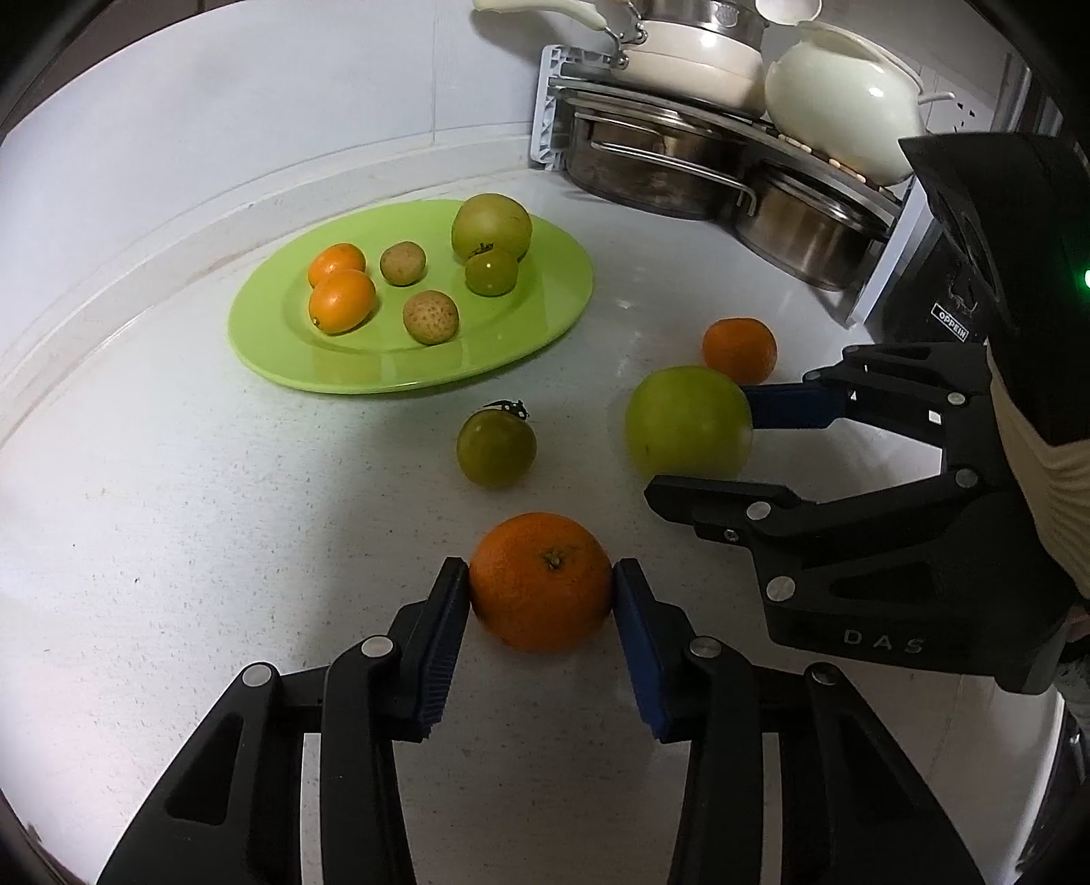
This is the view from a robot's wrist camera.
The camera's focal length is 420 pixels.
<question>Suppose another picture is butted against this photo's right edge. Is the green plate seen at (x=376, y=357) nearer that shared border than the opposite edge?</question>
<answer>no</answer>
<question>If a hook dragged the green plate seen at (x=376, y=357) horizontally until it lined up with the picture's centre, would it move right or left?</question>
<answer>right</answer>
